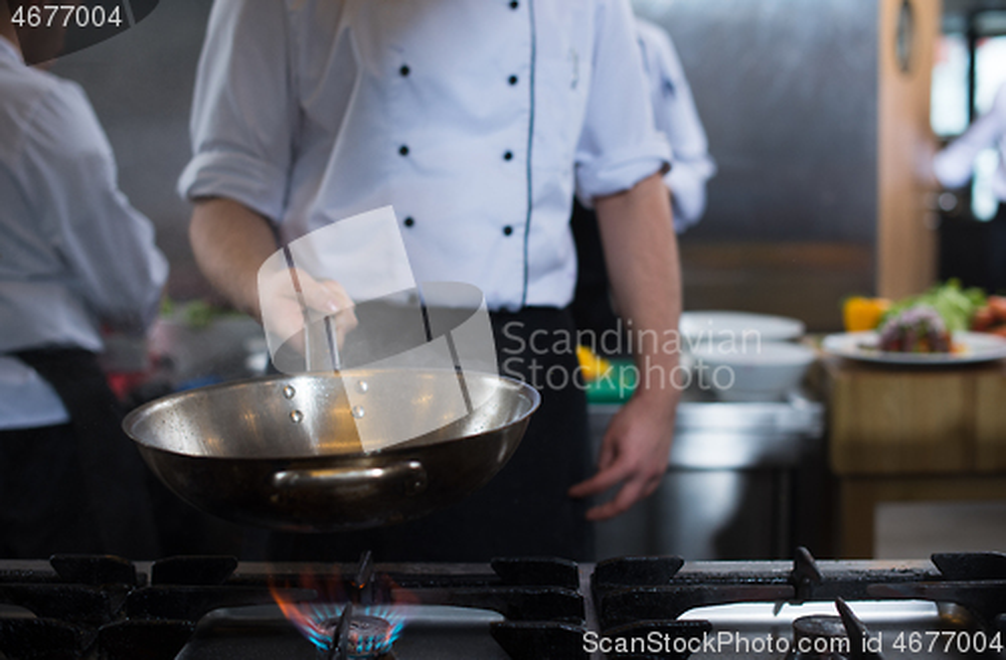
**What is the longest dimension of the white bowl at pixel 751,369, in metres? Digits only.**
0.195

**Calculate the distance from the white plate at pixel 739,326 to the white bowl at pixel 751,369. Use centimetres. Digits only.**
28.7

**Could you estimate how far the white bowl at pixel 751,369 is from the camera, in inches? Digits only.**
83.3

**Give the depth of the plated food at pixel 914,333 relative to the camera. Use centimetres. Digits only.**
226.8

